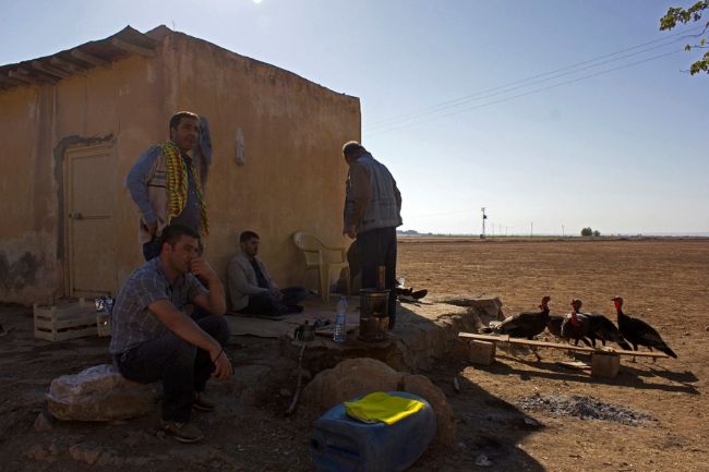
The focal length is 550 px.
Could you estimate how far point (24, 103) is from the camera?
8.01 m

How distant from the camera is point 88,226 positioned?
7.18 meters

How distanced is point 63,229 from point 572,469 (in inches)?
268

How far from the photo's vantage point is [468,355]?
22.0 ft

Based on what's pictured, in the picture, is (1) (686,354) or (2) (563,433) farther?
(1) (686,354)

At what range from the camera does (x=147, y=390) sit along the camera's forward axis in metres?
3.67

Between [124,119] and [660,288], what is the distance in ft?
47.3

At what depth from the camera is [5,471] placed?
3.19 m

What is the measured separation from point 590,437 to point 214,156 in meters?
5.02

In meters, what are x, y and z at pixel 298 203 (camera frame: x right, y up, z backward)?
(-0.84, 0.49, -8.19)

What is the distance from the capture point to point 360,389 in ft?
13.2

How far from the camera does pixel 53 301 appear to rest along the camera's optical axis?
7.38 meters

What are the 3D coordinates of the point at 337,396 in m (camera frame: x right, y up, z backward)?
(-0.13, -1.20, -4.10)

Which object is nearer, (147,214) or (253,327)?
(147,214)

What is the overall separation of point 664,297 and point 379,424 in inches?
490

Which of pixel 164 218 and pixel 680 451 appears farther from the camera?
pixel 164 218

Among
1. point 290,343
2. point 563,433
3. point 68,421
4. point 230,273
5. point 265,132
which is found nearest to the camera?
point 68,421

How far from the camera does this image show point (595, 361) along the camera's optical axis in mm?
5984

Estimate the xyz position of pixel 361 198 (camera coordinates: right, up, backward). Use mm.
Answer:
(70, 366, -5418)

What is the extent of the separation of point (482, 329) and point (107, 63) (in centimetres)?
604

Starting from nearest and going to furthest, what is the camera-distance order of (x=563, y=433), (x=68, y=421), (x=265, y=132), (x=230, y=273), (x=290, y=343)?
(x=68, y=421), (x=563, y=433), (x=290, y=343), (x=230, y=273), (x=265, y=132)

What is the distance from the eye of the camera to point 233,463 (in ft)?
10.6

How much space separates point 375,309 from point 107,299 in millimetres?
2847
